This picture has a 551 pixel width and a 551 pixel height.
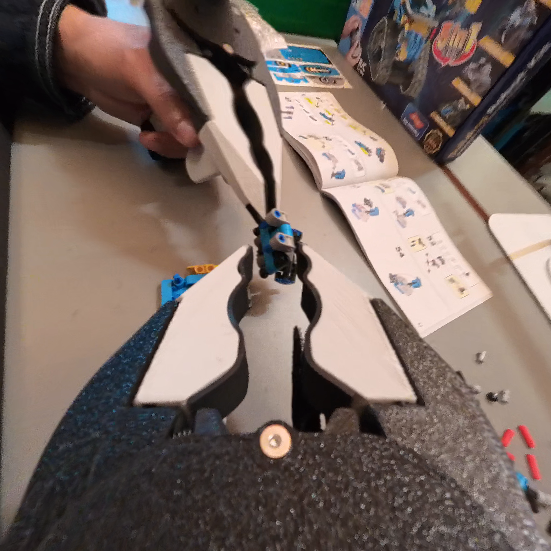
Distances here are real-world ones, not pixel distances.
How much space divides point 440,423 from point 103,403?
0.254 ft

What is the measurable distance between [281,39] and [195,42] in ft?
0.965

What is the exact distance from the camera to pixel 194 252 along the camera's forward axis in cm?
22.3

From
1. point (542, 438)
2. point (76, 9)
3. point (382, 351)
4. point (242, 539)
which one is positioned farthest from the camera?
point (542, 438)

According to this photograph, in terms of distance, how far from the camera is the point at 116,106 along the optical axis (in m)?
0.221

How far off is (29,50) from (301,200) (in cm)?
24.0

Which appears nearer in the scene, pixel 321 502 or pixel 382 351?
pixel 321 502

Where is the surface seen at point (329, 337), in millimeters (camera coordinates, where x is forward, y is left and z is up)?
(79, -17, -19)

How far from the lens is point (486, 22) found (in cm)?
28.8

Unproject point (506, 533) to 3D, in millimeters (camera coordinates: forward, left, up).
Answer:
(43, -38, -42)

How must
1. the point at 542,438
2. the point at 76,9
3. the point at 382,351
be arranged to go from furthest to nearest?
the point at 542,438, the point at 76,9, the point at 382,351

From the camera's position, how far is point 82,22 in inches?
7.51

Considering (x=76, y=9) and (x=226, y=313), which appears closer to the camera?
(x=226, y=313)

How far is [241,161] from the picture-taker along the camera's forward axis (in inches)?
6.23

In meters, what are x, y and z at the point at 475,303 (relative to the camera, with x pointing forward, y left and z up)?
(0.275, -0.212, -0.030)

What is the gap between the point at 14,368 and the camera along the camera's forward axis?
157 millimetres

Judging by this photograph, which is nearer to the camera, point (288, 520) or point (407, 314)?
point (288, 520)

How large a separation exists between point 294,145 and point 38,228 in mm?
262

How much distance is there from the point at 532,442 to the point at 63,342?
1.178 ft

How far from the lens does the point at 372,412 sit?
0.061 metres

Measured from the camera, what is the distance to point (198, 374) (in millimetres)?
69

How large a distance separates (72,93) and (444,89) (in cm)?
43.7

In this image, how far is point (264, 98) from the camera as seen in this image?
189mm
